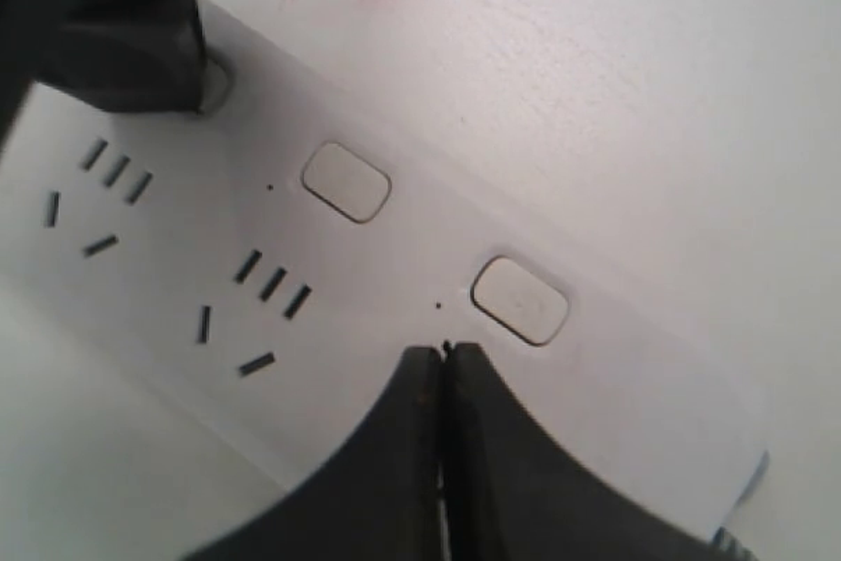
Looking at this frame, should the TCP go left to align with the switches?
no

How far ahead of the fingertips, along the approach axis, is the switches (centimeters)? Round it. Answer in a sentence.
The forward offset of the switches from the gripper's fingertips along the gripper's pointing direction is 3 centimetres.

